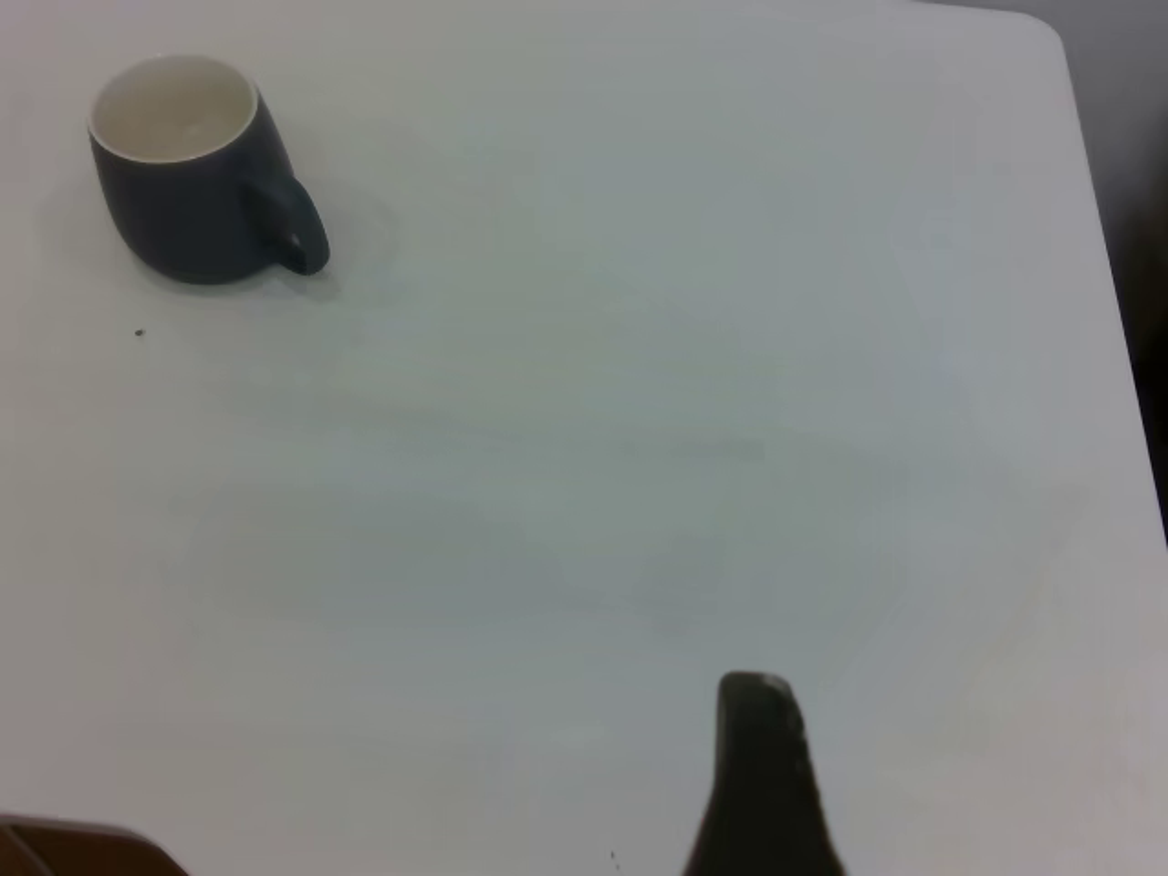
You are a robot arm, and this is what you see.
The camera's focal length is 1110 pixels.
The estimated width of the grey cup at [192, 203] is 95 mm.
